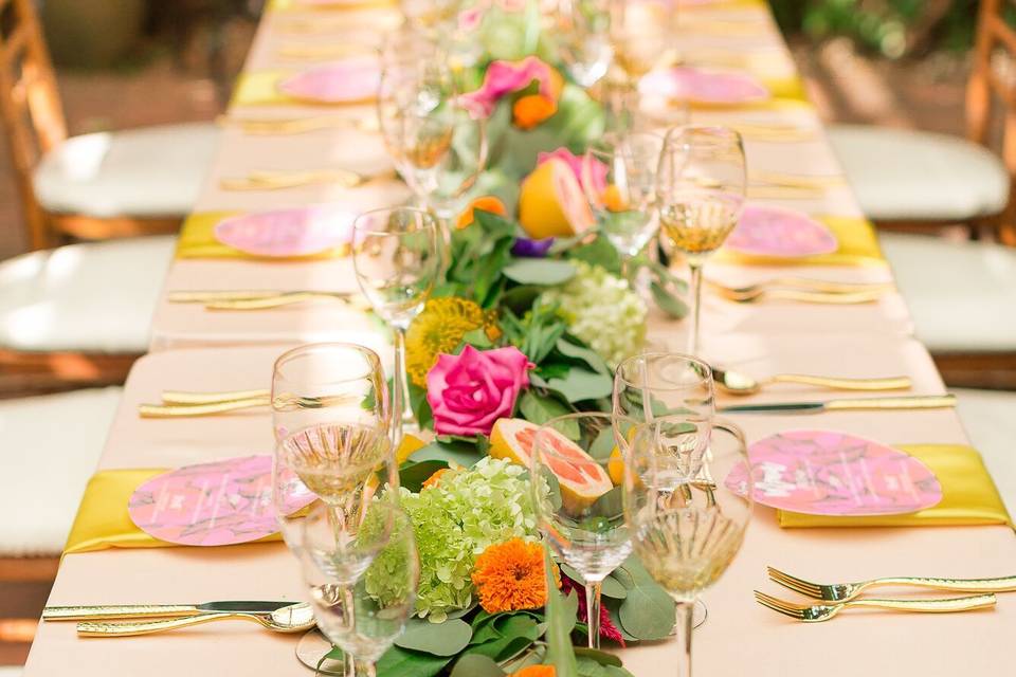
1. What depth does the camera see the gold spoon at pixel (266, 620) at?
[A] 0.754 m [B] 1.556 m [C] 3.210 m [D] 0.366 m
B
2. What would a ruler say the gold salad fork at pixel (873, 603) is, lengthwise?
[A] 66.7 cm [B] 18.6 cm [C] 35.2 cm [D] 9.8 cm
B
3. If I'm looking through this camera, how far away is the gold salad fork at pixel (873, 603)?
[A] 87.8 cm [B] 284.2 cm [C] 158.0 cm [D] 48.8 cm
C
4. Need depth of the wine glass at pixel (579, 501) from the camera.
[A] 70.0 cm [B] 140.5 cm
B
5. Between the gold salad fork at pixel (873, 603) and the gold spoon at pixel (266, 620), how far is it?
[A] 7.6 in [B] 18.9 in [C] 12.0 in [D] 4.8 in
B
